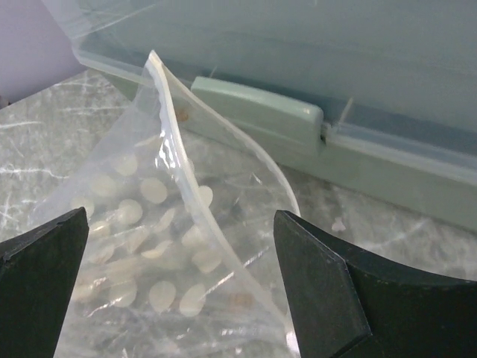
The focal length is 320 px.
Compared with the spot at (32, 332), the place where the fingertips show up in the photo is higher.
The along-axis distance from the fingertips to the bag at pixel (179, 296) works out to 28 mm.
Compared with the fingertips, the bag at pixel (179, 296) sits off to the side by 7 mm to the left.
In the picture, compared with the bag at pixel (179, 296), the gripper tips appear higher.
